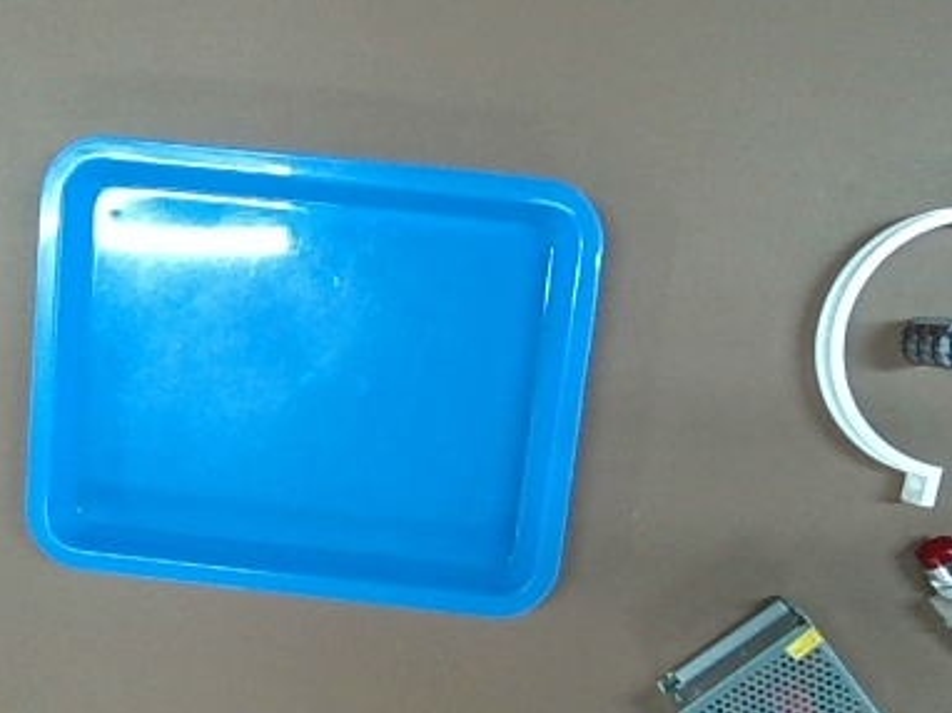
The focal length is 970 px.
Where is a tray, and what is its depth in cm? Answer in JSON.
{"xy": [310, 385], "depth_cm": 61.2}
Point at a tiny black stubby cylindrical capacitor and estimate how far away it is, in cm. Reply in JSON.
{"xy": [940, 342], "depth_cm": 54.8}
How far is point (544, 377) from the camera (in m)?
0.60
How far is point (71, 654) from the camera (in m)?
0.65
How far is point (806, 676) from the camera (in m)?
0.59
